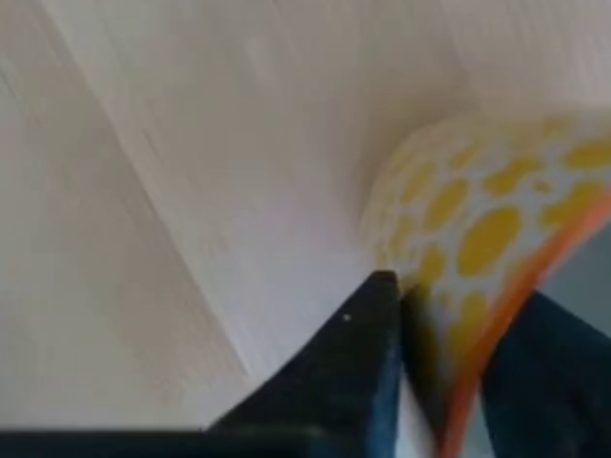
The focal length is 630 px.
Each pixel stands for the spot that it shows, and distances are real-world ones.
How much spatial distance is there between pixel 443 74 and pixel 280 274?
2.90 inches

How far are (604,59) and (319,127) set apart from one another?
8.7 centimetres

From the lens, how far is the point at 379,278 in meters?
0.102

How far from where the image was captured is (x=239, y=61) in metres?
0.166

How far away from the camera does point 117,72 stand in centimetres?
16.3

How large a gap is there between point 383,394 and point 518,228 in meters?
0.029

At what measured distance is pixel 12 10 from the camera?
0.511ft

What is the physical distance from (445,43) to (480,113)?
2.3cm

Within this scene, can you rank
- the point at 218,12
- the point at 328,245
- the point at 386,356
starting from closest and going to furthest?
1. the point at 386,356
2. the point at 218,12
3. the point at 328,245

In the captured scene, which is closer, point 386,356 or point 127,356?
point 386,356

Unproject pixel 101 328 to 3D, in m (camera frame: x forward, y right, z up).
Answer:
(0.184, -0.057, -0.028)

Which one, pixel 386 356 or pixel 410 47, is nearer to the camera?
pixel 386 356

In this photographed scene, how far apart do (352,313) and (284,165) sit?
0.094 metres

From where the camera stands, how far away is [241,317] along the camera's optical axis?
188mm

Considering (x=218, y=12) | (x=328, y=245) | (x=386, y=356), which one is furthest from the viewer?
(x=328, y=245)

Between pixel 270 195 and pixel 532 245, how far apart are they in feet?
0.355

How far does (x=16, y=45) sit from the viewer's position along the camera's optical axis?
0.158m

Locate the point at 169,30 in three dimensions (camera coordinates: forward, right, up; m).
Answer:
(0.161, -0.034, 0.051)

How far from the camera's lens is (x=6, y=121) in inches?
6.44

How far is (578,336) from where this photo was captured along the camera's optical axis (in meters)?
0.076

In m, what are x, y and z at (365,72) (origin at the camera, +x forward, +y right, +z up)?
(0.171, 0.017, 0.043)

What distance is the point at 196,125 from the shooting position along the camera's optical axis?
170 millimetres

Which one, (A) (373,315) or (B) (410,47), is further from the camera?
(B) (410,47)
